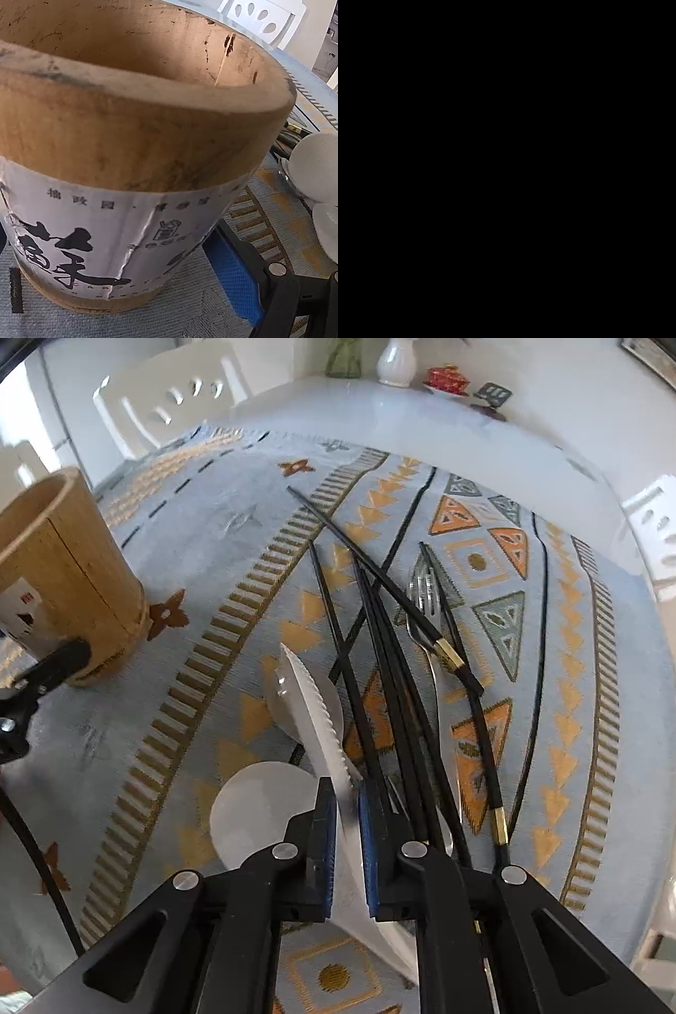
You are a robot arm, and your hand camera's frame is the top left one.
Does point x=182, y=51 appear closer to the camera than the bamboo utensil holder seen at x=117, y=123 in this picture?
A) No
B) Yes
A) No
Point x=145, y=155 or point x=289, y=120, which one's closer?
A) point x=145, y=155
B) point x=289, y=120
A) point x=145, y=155
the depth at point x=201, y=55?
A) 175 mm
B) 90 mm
B) 90 mm
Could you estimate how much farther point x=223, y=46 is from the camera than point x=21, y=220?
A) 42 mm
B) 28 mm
B) 28 mm
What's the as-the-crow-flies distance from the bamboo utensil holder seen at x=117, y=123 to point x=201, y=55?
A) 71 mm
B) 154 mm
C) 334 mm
A) 71 mm
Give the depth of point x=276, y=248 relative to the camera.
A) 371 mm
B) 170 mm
B) 170 mm
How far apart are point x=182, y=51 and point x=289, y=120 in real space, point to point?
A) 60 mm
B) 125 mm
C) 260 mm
C) 260 mm
